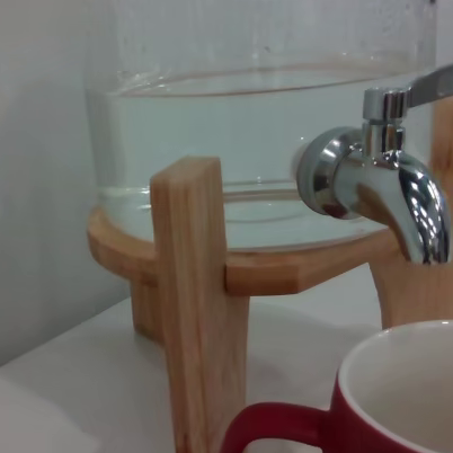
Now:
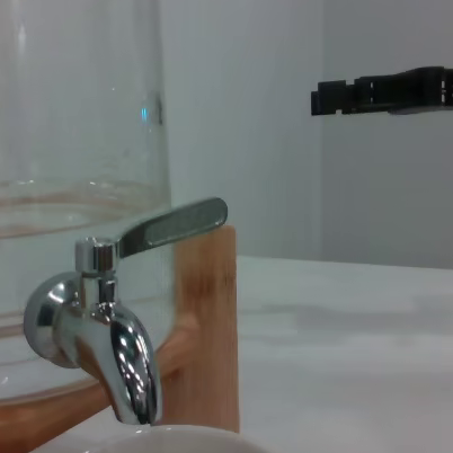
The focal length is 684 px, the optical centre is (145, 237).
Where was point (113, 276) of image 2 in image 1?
[399, 125]
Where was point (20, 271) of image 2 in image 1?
[296, 124]
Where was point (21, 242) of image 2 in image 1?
[300, 96]
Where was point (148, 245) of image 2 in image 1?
[438, 95]
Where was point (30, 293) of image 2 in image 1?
[305, 146]
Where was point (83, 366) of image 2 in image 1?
[364, 213]
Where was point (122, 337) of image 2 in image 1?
[412, 182]
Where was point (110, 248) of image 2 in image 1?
[402, 95]
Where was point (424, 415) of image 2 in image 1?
out of view
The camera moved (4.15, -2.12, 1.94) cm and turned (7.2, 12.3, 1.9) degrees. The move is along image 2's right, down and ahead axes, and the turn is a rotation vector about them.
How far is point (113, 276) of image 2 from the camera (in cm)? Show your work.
Same point in image 1: (399, 125)
Lens distortion: small
With the camera's turn undone = (399, 125) rotated by (-7.2, -12.3, -1.9) degrees = (238, 210)
Disparity in x = 238 - 113 = 125 px
Pixels from centre = 238 - 145 = 93 px
Depth = (focal length × move right - pixels from centre × move ahead) / disparity = (684 × 4.15 - 93 × 1.94) / 125 = (2838.6 - 180.42) / 125 = 2658.18 / 125 = 21.3 cm
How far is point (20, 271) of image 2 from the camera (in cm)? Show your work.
Same point in image 1: (296, 124)
Lens distortion: small
With the camera's turn undone = (296, 124) rotated by (-7.2, -12.3, -1.9) degrees = (143, 210)
Disparity in x = 143 - 20 = 123 px
Pixels from centre = 143 - 145 = -2 px
Depth = (focal length × move right - pixels from centre × move ahead) / disparity = (684 × 4.15 - (-2) × 1.94) / 123 = (2838.6 - (-3.88)) / 123 = 2842.48 / 123 = 23.1 cm
